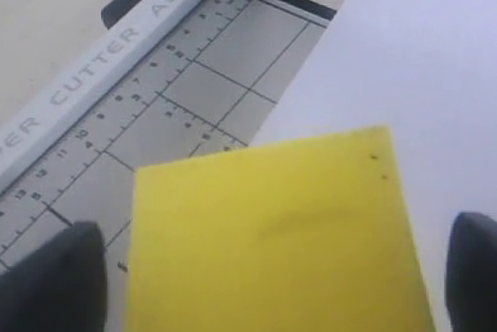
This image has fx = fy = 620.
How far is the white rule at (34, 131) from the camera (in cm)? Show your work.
Real size ≈ 1.8 cm
Endpoints: (18, 114), (49, 146)
Size in the image = sqrt((49 - 18)^2 + (146 - 114)^2) = 45 px
Depth = focal length * real size / size in the image = 620 * 1.8 / 45 = 24.8 cm
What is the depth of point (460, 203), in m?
0.200
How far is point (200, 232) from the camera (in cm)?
14.6
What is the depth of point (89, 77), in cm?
25.7
